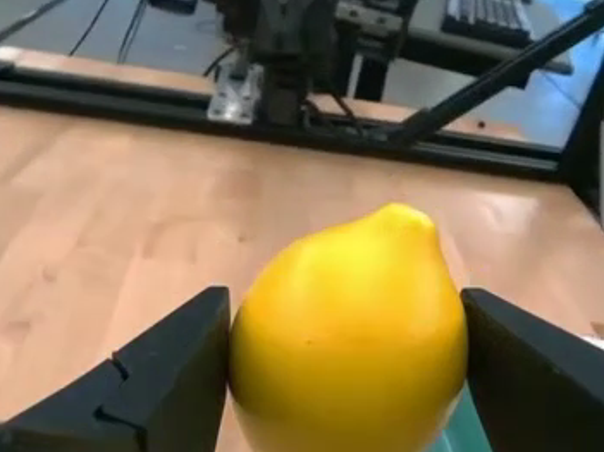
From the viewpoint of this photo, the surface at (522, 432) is 8cm away.
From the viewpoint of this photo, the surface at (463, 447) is 33cm away.
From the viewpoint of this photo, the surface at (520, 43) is 92cm away.
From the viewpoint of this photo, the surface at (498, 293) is 48cm away.
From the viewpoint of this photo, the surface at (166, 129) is 63cm away.
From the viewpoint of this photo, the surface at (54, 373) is 34cm away.
